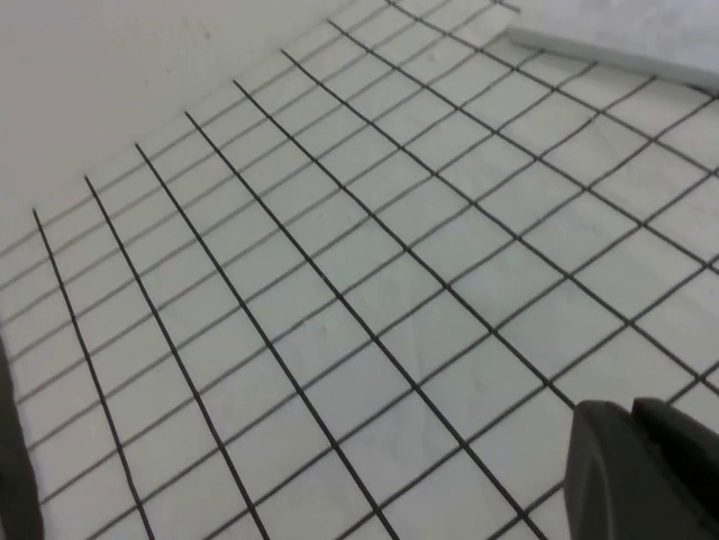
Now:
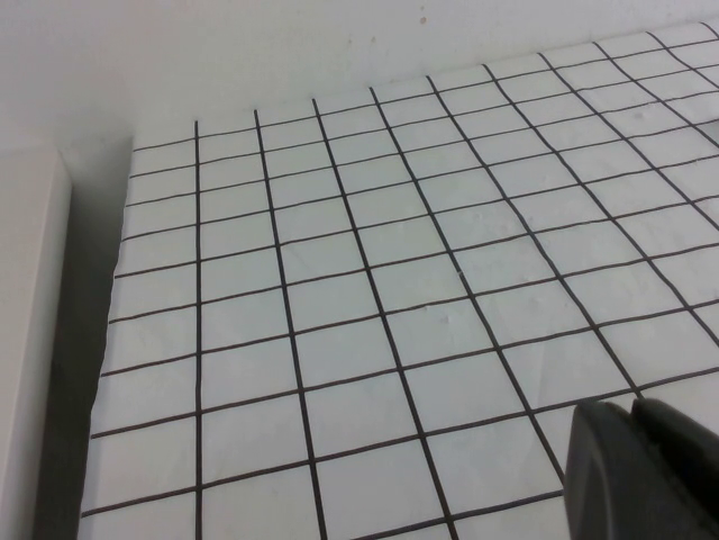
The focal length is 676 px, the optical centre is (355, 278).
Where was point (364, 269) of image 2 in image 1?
[240, 306]
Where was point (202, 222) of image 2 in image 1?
[77, 315]
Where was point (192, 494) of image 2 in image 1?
out of view
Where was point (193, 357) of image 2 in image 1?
[116, 453]
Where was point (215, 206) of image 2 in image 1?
[83, 294]
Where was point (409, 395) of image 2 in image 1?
[314, 412]
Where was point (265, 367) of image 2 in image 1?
[183, 437]
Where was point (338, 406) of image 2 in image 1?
[258, 448]
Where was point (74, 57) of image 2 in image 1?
out of view
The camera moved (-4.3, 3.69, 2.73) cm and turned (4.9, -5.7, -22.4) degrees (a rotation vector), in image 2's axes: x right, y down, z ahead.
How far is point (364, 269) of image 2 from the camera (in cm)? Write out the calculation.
Same point in image 1: (240, 306)
Lens distortion: small
Corrected for the turn = (240, 306) rotated by (-4.9, 5.7, 22.4) degrees = (293, 329)
Disparity in x = 293 - 364 = -71 px
Pixels from centre = 293 - 355 = -62 px
Depth = (focal length × move right - pixels from centre × move ahead) / disparity = (676 × (-4.3) - (-62) × 2.73) / (-71) = (-2906.8 - (-169.26)) / (-71) = -2737.54 / (-71) = 38.6 cm
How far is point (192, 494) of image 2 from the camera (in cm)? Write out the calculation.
Same point in image 1: out of view, so can't triangulate
Depth by eye ≈ 29.1 cm
